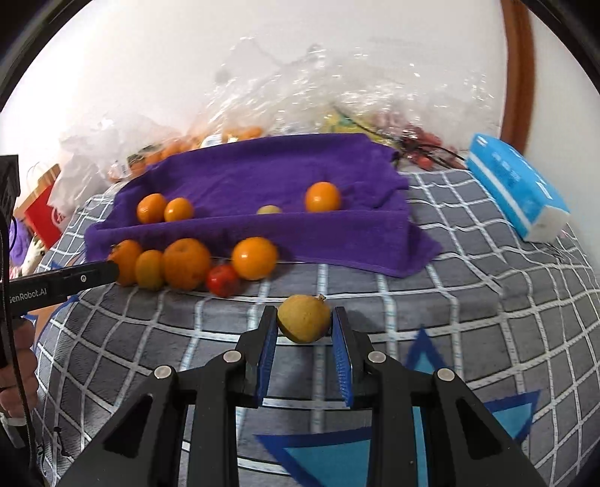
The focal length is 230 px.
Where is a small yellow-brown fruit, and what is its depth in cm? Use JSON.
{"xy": [303, 318], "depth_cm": 10.6}
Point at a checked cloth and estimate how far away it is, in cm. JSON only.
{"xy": [468, 299], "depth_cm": 12.2}
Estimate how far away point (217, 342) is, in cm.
13.6
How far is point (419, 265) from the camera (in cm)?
16.2
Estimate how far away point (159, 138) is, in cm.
35.8
